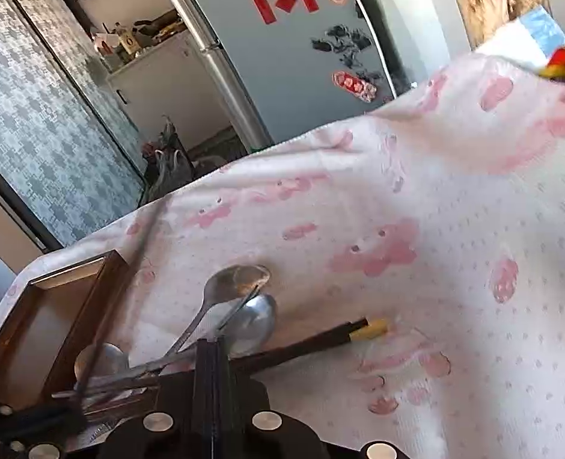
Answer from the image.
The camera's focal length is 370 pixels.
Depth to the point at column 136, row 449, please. Around 0.062 m
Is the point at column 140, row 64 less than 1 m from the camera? No
